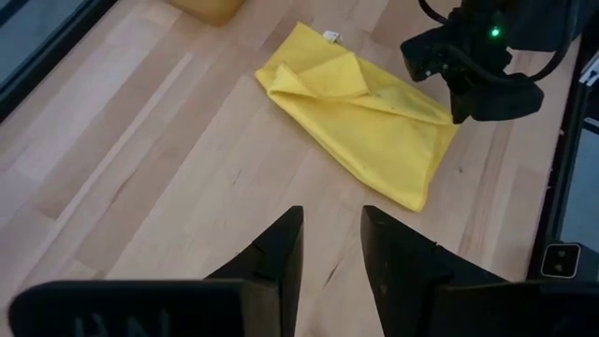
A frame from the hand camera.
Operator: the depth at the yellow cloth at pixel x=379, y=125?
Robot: Around 43.1 centimeters
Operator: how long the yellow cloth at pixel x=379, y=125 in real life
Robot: Around 28.9 centimeters
